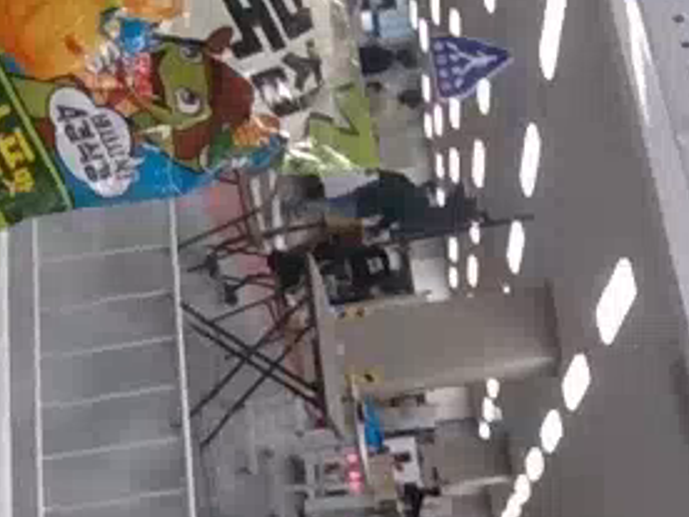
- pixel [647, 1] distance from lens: 53.1 centimetres
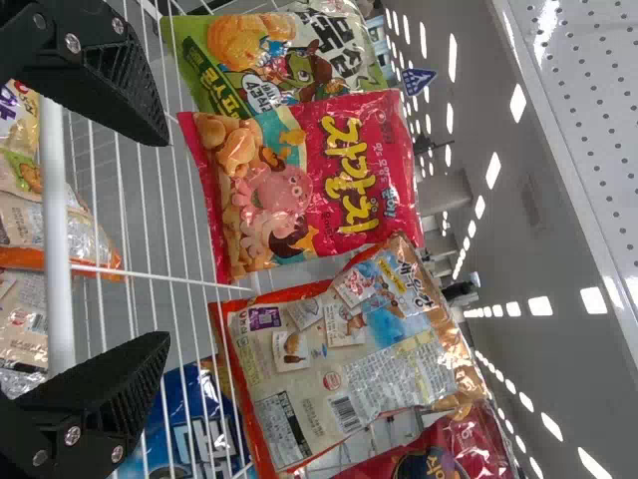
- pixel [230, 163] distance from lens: 37.3 centimetres
